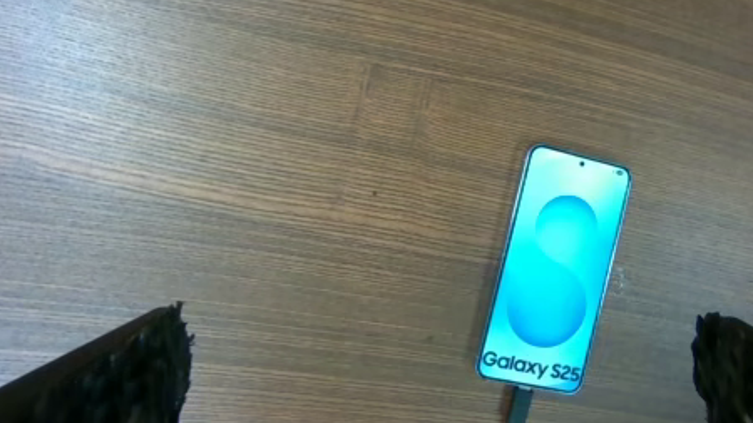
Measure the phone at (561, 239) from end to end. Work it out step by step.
Physical span ≈ 14.5 cm
Edges: (525, 386), (582, 157)
Span in pixels = √((582 - 525)² + (386 - 157)²) = 236 px
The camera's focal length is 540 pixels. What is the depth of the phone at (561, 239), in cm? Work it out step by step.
Depth = focal length × physical span / span in pixels = 540 × 14.5 / 236 = 33.2 cm
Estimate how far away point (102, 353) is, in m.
0.07
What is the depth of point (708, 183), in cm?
36.5
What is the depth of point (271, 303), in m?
0.31
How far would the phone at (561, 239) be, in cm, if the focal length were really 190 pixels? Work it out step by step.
Depth = focal length × physical span / span in pixels = 190 × 14.5 / 236 = 11.7 cm
